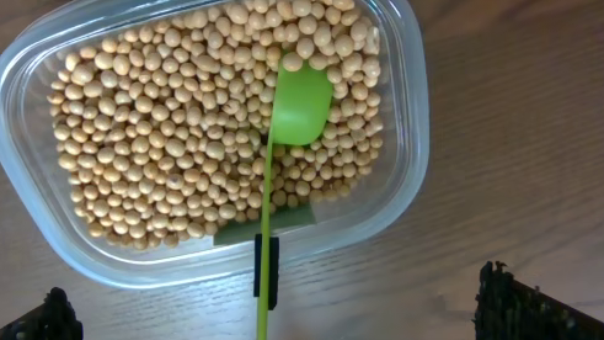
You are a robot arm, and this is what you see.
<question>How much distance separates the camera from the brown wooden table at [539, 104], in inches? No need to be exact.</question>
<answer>about 10 inches</answer>
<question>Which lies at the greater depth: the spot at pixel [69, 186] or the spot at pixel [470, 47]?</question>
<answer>the spot at pixel [470, 47]</answer>
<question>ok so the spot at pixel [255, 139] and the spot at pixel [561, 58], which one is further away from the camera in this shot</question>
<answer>the spot at pixel [561, 58]</answer>
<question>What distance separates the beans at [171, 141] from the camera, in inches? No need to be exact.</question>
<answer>about 6 inches</answer>
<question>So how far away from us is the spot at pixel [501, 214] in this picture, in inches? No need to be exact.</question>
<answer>about 11 inches</answer>
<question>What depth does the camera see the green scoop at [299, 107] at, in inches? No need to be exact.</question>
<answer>about 6 inches</answer>
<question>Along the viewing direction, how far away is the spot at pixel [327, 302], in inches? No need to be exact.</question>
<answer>about 11 inches</answer>
